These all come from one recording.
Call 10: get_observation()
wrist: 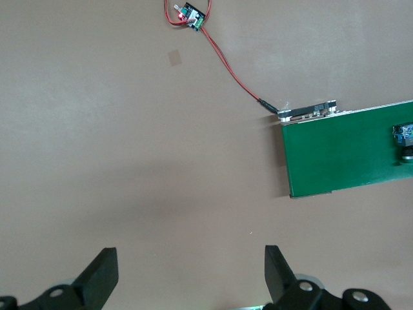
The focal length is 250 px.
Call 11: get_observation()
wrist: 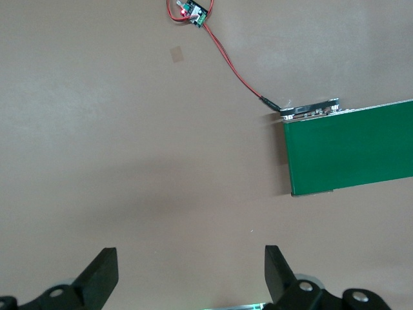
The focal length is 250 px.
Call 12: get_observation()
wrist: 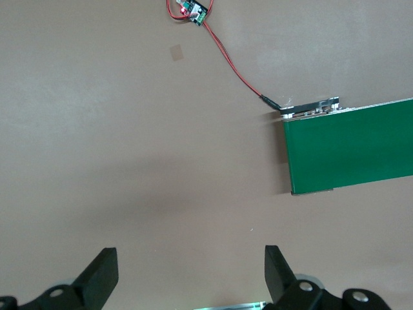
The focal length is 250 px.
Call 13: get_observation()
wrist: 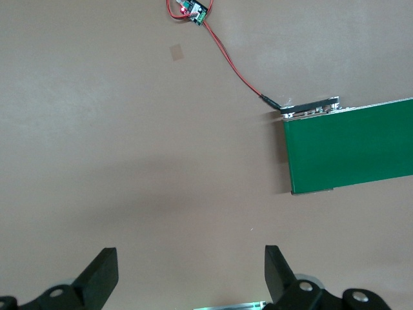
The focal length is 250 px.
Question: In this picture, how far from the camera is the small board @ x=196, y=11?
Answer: 0.497m

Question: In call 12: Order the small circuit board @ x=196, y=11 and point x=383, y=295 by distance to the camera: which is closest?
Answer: the small circuit board @ x=196, y=11

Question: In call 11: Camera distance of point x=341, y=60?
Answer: 0.512m

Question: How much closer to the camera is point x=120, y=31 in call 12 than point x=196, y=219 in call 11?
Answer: 0.084m

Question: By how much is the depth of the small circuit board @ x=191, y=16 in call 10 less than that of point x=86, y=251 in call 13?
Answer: 0.138m

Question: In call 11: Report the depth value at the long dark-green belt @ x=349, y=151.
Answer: 0.482m

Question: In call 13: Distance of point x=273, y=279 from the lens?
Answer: 0.129m

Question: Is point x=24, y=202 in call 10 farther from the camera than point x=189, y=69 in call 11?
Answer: yes

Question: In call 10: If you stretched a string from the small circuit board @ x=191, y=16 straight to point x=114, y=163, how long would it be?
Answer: 0.363m

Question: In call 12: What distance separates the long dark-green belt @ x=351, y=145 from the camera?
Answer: 0.479m

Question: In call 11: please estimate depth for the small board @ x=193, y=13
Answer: 0.500m

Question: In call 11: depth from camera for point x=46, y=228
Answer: 0.634m

